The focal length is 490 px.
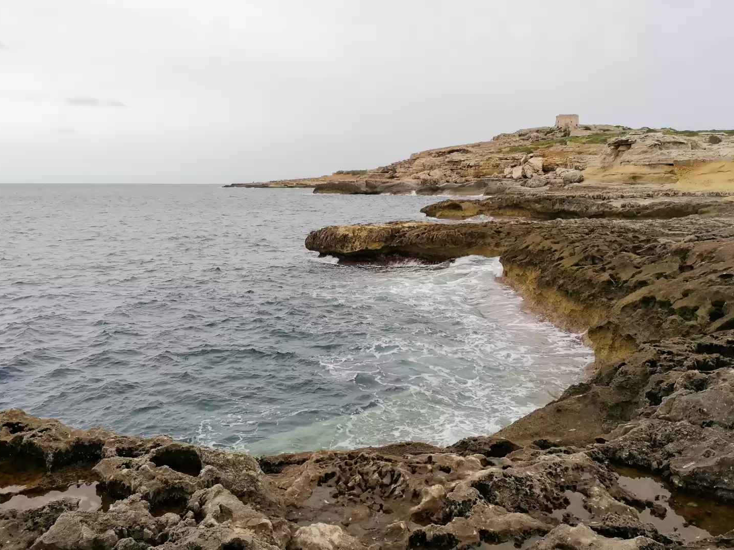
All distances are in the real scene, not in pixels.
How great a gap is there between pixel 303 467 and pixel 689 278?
10.1 m

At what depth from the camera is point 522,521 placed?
15.0ft

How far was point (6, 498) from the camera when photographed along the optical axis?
5.31 m

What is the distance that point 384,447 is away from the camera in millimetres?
7504

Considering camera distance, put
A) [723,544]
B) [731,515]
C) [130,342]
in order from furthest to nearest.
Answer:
1. [130,342]
2. [731,515]
3. [723,544]

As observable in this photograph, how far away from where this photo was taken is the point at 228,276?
26.4m

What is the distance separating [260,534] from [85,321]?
54.3 feet

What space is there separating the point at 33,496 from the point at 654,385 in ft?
26.8

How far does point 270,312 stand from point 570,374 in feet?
37.2

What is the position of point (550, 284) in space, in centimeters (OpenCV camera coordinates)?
(612, 33, 1646)

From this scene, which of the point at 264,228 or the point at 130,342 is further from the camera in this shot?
the point at 264,228

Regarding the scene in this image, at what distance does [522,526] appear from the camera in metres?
4.53

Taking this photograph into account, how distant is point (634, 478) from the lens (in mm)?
5491

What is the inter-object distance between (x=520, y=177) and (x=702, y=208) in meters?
53.0

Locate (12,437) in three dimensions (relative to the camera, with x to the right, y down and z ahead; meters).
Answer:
(-4.42, 2.03, 6.14)

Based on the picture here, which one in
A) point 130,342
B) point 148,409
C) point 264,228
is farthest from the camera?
point 264,228

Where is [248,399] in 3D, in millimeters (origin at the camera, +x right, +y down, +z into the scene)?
(-2803, 2948, 11700)

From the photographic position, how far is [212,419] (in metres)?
10.7

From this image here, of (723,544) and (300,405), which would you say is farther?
(300,405)

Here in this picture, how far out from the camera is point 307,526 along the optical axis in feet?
15.6

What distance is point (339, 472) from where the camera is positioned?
5.98 meters

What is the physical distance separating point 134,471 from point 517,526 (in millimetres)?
3982
